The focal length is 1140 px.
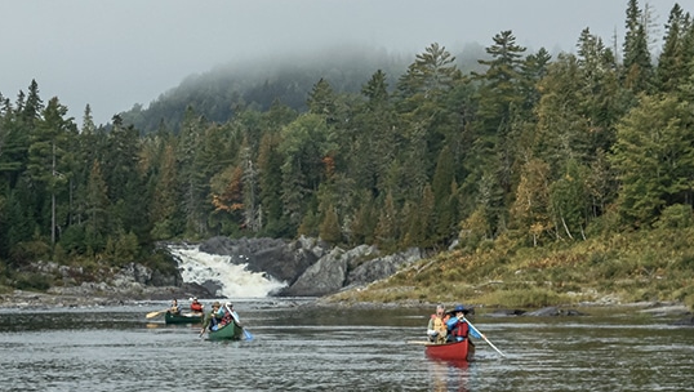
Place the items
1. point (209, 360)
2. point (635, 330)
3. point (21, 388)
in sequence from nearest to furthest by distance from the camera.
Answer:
1. point (21, 388)
2. point (209, 360)
3. point (635, 330)

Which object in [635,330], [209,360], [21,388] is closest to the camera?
[21,388]

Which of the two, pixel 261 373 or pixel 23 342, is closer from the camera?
pixel 261 373

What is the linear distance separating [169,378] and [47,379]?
15.9ft

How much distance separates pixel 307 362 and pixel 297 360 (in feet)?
6.00

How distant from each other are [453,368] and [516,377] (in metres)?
5.96

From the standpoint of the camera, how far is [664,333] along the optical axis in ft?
210

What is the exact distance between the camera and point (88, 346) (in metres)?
63.9

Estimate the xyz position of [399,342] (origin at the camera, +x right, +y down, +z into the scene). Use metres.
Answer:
(2.88, 8.07, 62.98)

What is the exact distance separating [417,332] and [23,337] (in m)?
25.3

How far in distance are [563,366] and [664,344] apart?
11790mm

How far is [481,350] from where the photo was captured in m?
55.8

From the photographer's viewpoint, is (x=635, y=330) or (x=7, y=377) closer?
(x=7, y=377)

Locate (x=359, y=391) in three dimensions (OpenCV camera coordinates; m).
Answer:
(0.42, 6.71, 39.23)

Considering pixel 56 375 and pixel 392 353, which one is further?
pixel 392 353

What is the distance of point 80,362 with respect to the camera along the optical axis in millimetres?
52631

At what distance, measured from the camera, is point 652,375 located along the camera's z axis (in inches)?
1663

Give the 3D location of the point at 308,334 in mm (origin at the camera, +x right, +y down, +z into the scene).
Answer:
(-2413, 8791, 72435)

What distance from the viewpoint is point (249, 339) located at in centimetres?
6873

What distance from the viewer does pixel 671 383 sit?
130 feet

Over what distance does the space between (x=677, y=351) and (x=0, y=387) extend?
29587mm

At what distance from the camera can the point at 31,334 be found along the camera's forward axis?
252 feet

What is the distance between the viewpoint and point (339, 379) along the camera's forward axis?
4307 centimetres
